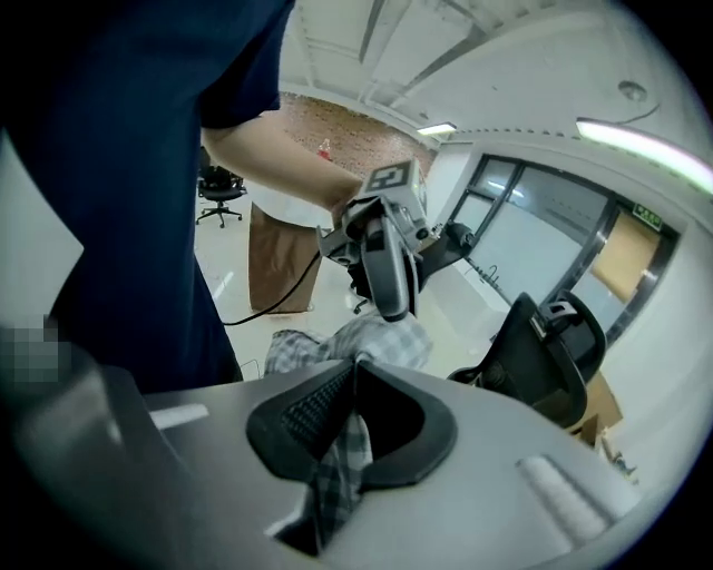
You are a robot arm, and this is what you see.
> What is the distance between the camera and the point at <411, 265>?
I'd say 208 mm.
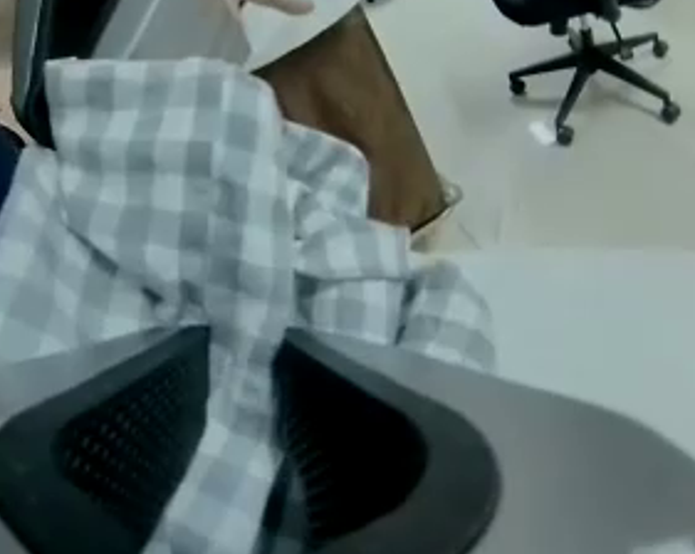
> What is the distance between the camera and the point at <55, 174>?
I'd say 90 mm.
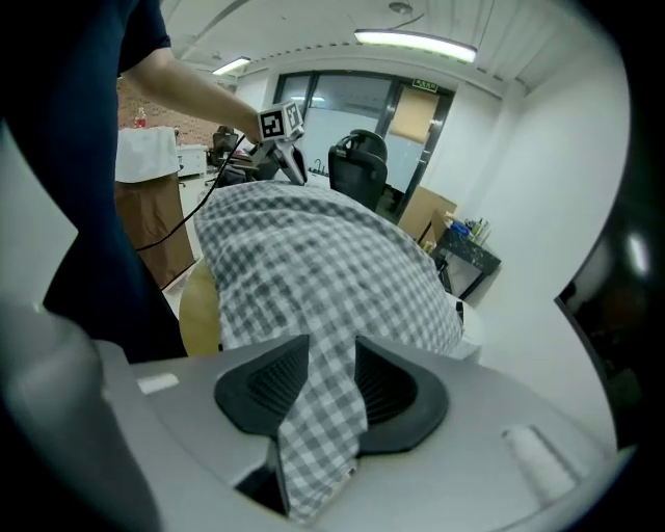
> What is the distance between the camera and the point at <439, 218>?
I'd say 1295 mm.
